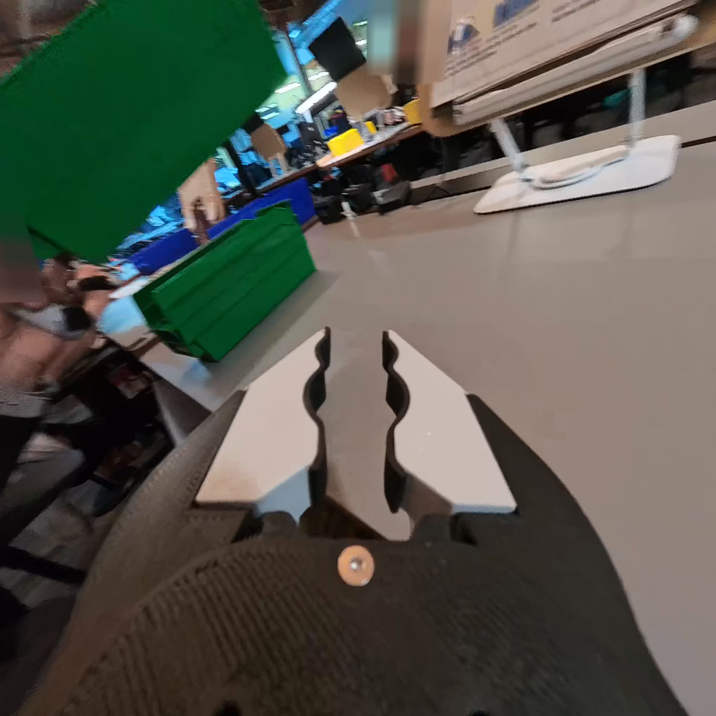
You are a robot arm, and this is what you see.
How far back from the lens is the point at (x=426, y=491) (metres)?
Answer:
About 0.067 m.
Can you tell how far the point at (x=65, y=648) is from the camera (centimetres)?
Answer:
About 4.5 cm.
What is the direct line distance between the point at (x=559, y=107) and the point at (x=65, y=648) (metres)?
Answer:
About 2.548 m.
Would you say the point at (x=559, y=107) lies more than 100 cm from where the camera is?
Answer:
Yep.
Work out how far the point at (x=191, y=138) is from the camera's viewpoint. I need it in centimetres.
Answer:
About 27.3 cm.
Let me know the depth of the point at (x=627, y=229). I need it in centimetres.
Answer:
About 30.8 cm.
